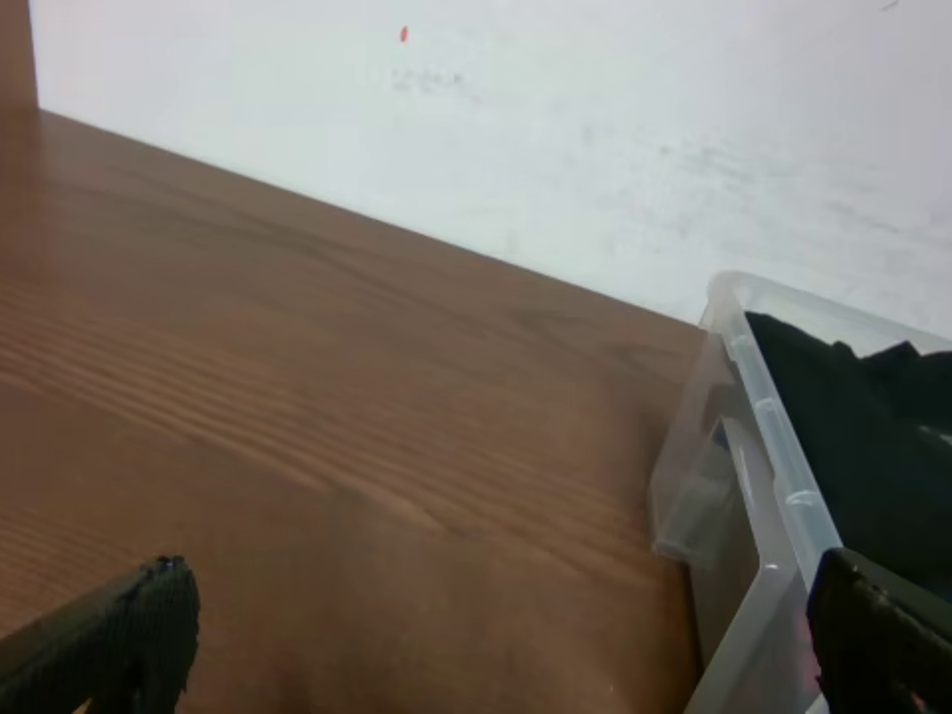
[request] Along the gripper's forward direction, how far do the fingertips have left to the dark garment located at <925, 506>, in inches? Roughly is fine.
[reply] 4 inches.
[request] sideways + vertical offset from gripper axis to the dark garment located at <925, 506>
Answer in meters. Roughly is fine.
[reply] Right 0.15 meters; down 0.07 meters.
